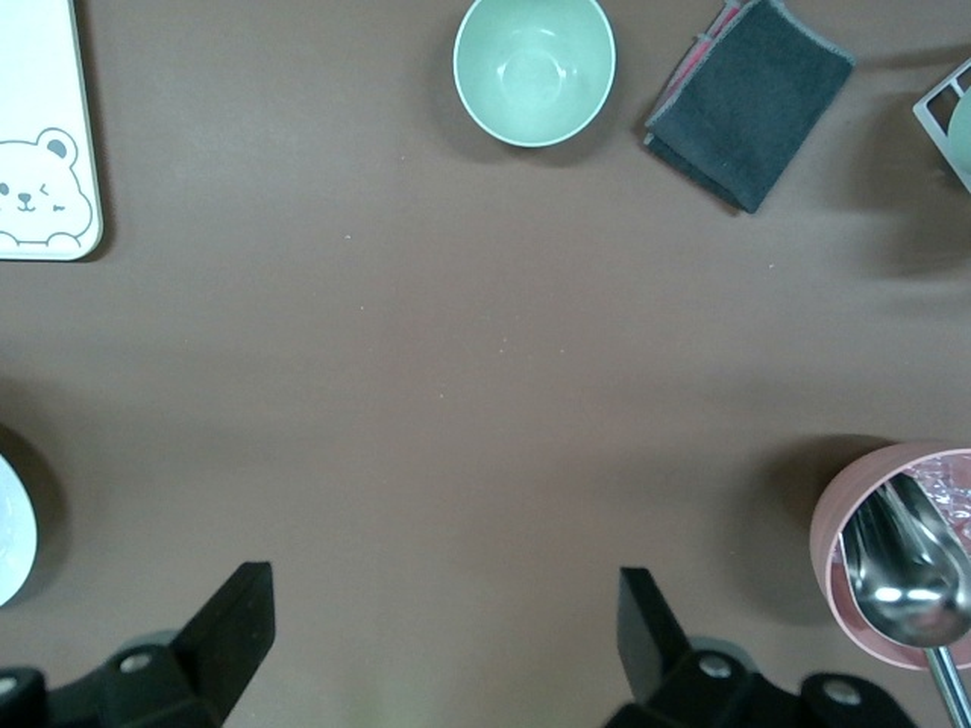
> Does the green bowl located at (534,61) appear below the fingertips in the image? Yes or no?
No.
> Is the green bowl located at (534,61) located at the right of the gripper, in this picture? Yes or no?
Yes
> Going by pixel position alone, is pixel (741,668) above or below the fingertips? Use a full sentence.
Pixel (741,668) appears below the fingertips in the 2D image.
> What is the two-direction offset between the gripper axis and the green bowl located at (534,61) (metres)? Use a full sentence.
To line the gripper up with the green bowl located at (534,61) in its own frame, it should move 0.051 m to the right and 0.270 m up.
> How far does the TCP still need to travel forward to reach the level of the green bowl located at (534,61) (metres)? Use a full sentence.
Only counting the approach direction, the green bowl located at (534,61) is forward of the fingertip plane by 0.344 m.
